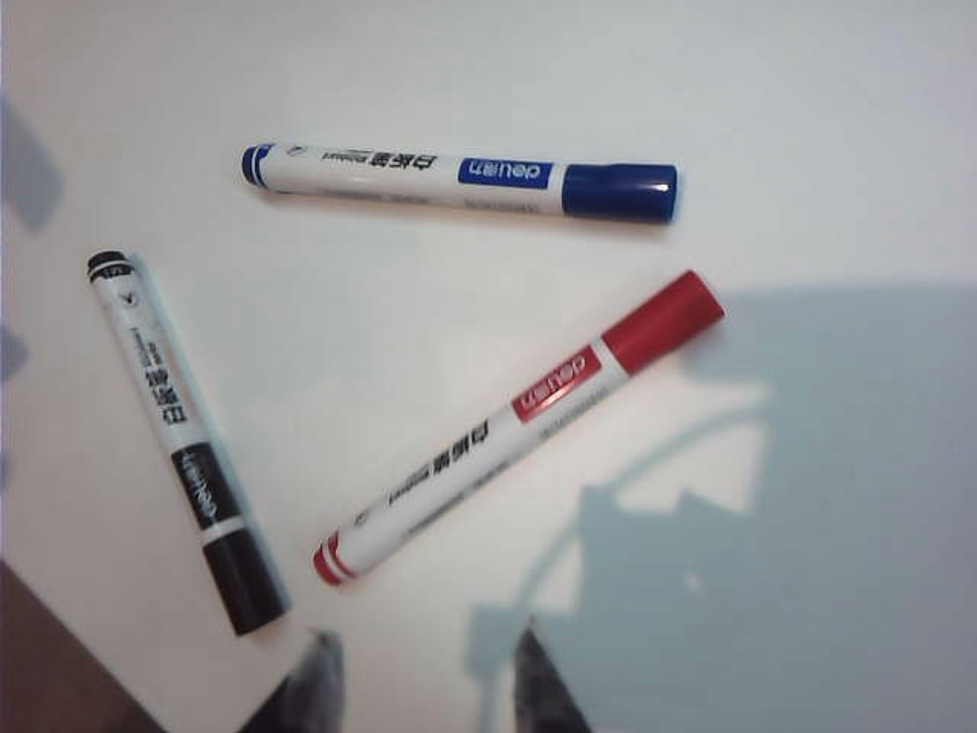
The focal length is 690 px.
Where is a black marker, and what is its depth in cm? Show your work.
Location: (241, 576)
Edge pixels: (108, 251), (262, 624)
Size in the image = sqrt((262 - 108)**2 + (624 - 251)**2) = 404 px
Real size ~ 14.4 cm
Depth = focal length * real size / size in the image = 690 * 14.4 / 404 = 24.6 cm
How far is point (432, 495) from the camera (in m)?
0.21
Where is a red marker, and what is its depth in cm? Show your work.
Location: (683, 309)
Edge pixels: (317, 571), (707, 292)
Size in the image = sqrt((707 - 317)**2 + (571 - 292)**2) = 480 px
Real size ~ 14.3 cm
Depth = focal length * real size / size in the image = 690 * 14.3 / 480 = 20.6 cm
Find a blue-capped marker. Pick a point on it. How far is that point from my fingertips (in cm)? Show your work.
Where the fingertips would meet: at (432, 634), depth ~ 9.6 cm
Blue-capped marker: at (632, 191), depth ~ 19.4 cm
Forward = object depth - fingertip depth = 19.4 - 9.6 = 9.8 cm
Right of the fingertips ~ 4.7 cm
Down from the fingertips ~ -8.5 cm
Straight-line distance = sqrt(forward**2 + right**2 + down**2) = sqrt(9.8**2 + 4.7**2 + (-8.5)**2) = 13.8 cm
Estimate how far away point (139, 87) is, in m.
0.27
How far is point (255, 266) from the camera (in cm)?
24.8
